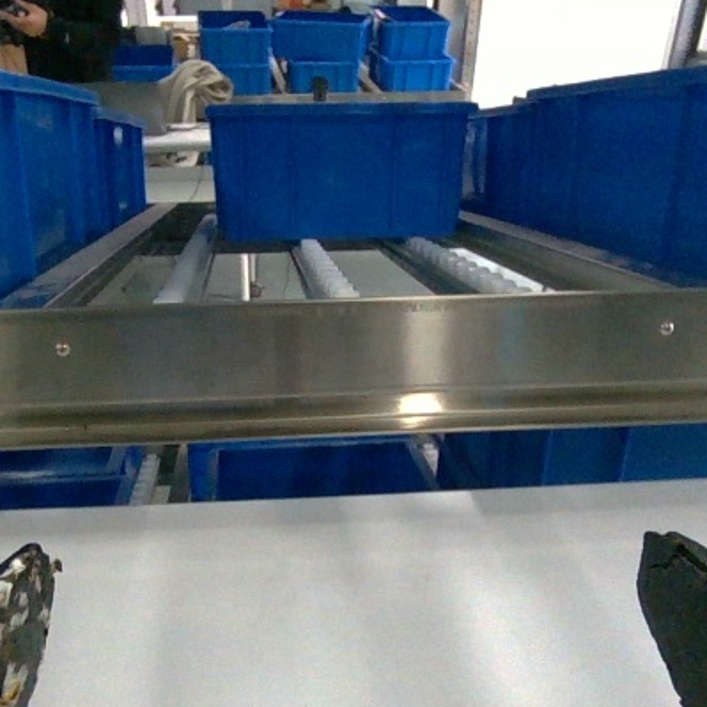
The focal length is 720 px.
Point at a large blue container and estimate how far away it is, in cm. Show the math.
Location: (300, 174)
Opposite edges: (215, 170), (461, 163)
Size in the image = sqrt((461 - 215)^2 + (170 - 163)^2) = 246 px
Actual size ≈ 32.1 cm
Depth = focal length * actual size / size in the image = 720 * 32.1 / 246 = 94.0 cm
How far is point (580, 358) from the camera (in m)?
0.50
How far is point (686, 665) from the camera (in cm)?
8.9
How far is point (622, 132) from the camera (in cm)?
69.6
